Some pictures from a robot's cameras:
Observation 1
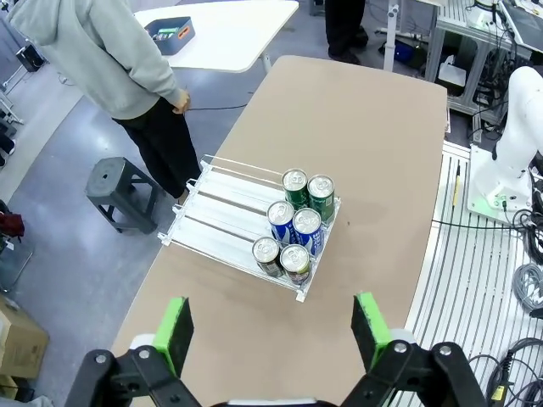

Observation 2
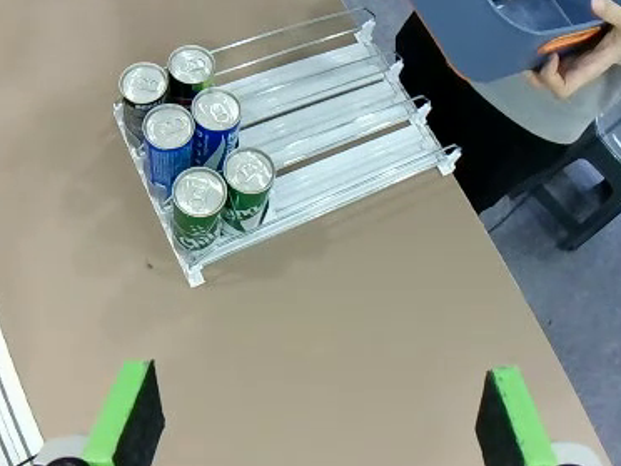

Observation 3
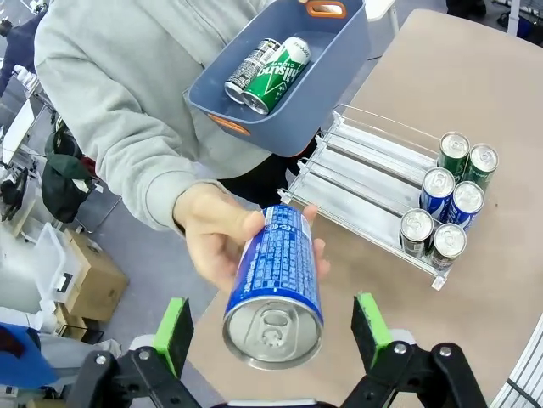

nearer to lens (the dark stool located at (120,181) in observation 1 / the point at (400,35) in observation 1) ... the dark stool located at (120,181) in observation 1
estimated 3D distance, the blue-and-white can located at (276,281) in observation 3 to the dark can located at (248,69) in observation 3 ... 0.38 m
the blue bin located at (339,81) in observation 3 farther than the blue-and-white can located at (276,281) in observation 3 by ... 0.25 m
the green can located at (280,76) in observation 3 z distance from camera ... 0.43 m
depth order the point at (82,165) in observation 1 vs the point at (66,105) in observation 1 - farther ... the point at (66,105) in observation 1
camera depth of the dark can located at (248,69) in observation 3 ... 0.44 m
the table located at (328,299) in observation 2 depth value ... 0.69 m
